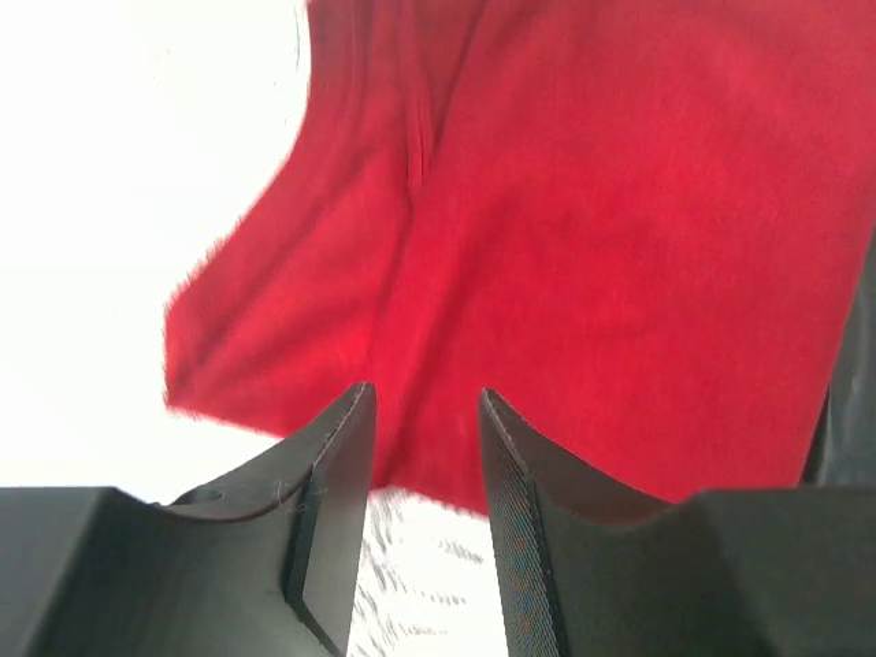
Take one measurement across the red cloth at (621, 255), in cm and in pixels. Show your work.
Physical size ≈ 25.8 cm
Edges: (215, 255), (862, 255)
Apparent size = 862 - 215 = 647 px
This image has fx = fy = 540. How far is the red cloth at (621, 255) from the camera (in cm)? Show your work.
Distance from the camera = focal length × physical size / apparent size = 540 × 25.8 / 647 = 21.5 cm
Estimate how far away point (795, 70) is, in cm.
20.9
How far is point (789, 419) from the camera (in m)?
0.20
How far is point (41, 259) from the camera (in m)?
0.22
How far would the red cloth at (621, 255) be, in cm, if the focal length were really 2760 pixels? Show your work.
Distance from the camera = focal length × physical size / apparent size = 2760 × 25.8 / 647 = 110.1 cm
